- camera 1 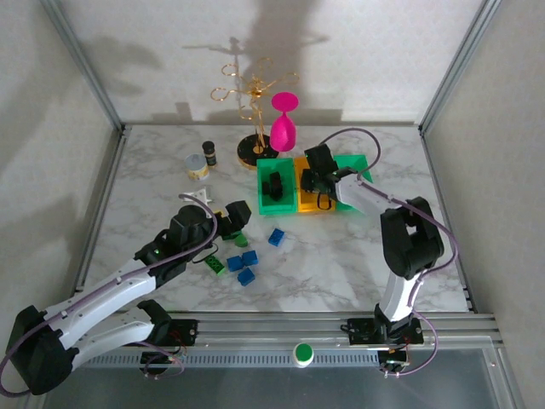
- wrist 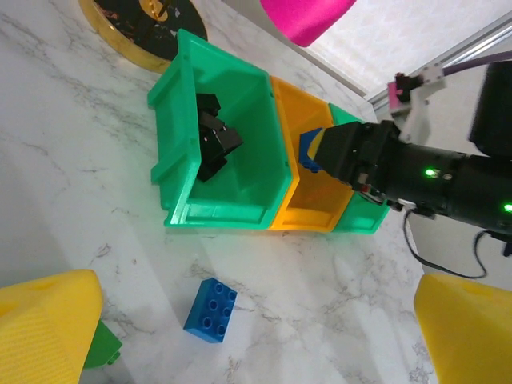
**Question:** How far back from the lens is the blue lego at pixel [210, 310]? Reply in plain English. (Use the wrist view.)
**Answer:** Measured from the camera, the blue lego at pixel [210, 310] is 27.2cm away.

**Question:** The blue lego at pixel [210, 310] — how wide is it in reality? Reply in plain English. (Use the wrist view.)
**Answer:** A grasp on the blue lego at pixel [210, 310] requires a jaw opening of about 3.5cm.

